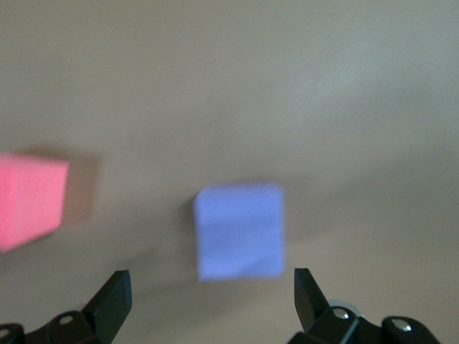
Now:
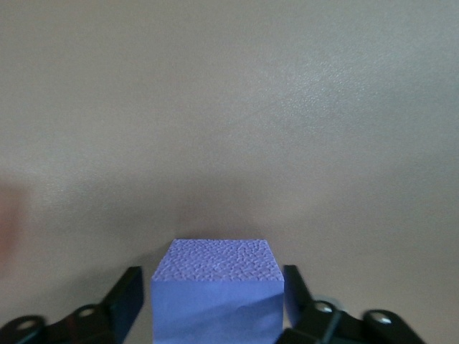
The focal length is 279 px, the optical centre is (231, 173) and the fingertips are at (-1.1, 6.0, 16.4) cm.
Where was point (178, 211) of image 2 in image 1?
[209, 165]
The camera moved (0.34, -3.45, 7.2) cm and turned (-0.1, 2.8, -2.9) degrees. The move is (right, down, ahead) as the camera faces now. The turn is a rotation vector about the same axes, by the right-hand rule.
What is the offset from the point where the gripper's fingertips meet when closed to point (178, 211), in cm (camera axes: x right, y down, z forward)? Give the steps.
In image 1: (209, 165)
Lens distortion: small
Without the rotation = (209, 165) rotated by (0.1, -2.8, 2.9) degrees = (196, 163)
Shift in y = 163 - 211 = -48 px
Pixels from centre = 163 - 173 = -10 px
Depth = (focal length × move down - pixels from centre × move ahead) / shift = (279 × (-3.45) - (-10) × 7.2) / (-48) = (-962.55 - (-72)) / (-48) = -890.55 / (-48) = 18.6 cm
Right of the camera = (x - centre x) × depth / focal length = (178 - 231) × 18.6 / 279 = -3.5 cm
Down from the camera = (y - centre y) × depth / focal length = (211 - 173) × 18.6 / 279 = 2.5 cm
Offset = (right, down, depth) - fingertips = (-3.5, 2.5, 18.6) - (-1.1, 6.0, 16.4) = (-2.4, -3.5, 2.2) cm
Between the fingers? no
